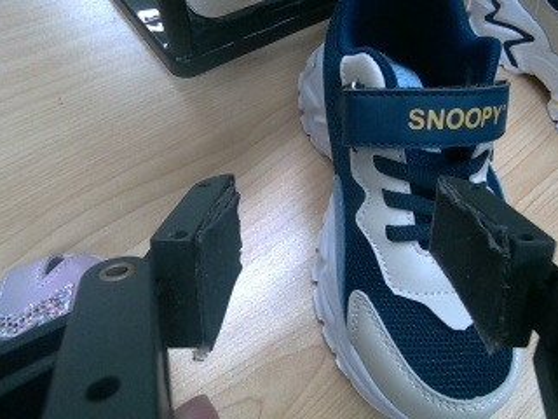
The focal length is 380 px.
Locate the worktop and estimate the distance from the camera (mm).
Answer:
(74, 112), 241 mm

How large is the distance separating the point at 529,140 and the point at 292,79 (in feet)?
0.546

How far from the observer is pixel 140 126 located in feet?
0.779

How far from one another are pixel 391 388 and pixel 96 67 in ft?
0.848

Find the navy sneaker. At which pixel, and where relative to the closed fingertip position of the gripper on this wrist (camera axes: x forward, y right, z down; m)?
(414,227), offset (0.035, 0.038, 0.012)

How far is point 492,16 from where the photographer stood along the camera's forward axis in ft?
0.874

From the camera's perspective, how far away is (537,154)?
235mm

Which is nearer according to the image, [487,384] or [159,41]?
[487,384]

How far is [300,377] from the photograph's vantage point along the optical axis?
17.3cm

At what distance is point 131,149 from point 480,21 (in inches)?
10.56

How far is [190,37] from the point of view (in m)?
0.242

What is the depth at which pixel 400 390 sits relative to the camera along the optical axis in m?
0.137

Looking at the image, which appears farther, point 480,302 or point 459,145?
point 459,145

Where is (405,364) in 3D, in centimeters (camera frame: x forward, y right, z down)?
(13.5, 4.7, 5.7)

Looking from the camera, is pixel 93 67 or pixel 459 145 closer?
pixel 459 145

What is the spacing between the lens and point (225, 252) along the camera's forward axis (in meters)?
0.097

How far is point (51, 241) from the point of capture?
0.664 ft

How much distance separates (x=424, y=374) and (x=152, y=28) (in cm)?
26.0

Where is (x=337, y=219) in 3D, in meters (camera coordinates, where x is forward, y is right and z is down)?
(0.168, 0.026, 0.004)
